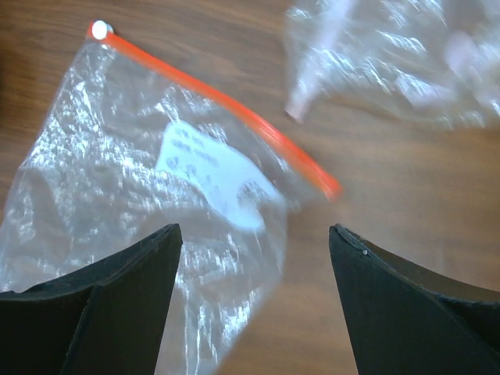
the bag at (141, 148) along-axis distance ahead of gripper (centimeters) ... 13
the white label from gripper fingertips (centimeters) ... 13
the bag at (141, 148) left/right from fingers (centimeters) ... left: 11
the zipper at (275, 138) horizontal side vs hand ... right
the zipper camera depth (centimeters) ... 27
